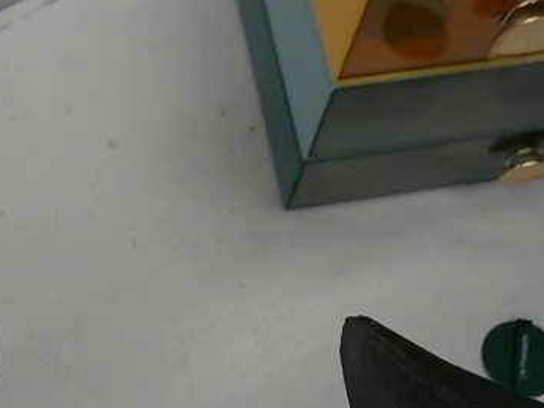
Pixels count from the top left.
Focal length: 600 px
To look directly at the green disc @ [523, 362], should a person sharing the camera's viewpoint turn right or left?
Right.
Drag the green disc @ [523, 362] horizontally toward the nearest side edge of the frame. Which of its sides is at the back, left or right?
Left.
